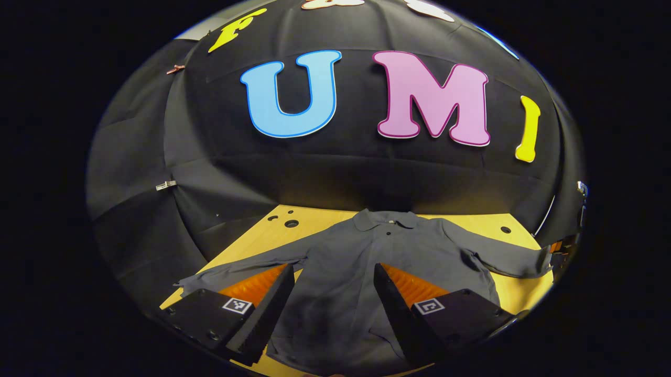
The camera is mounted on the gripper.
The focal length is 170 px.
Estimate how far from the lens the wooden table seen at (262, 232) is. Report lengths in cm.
Approx. 53.4 centimetres.
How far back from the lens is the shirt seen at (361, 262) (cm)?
Approx. 37.5 centimetres.
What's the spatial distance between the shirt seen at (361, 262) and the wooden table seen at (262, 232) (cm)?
Approx. 35.9 centimetres.
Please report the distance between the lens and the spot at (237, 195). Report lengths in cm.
Approx. 67.1 centimetres.
